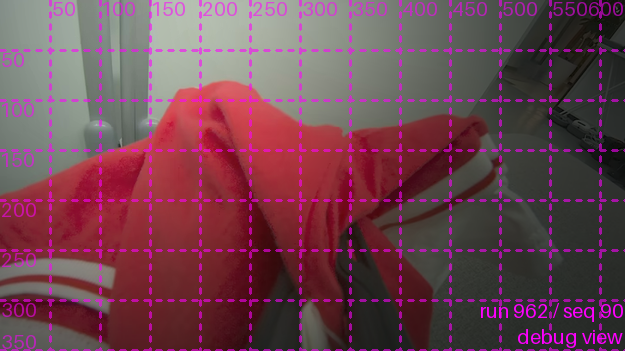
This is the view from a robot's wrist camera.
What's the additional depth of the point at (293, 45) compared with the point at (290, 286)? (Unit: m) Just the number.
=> 0.492
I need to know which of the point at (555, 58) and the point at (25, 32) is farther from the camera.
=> point at (555, 58)
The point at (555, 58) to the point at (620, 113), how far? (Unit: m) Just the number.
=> 1.421
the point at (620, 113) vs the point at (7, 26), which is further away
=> point at (620, 113)
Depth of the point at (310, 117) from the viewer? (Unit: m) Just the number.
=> 0.700
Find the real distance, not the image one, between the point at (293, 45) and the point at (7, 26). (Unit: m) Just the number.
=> 0.386
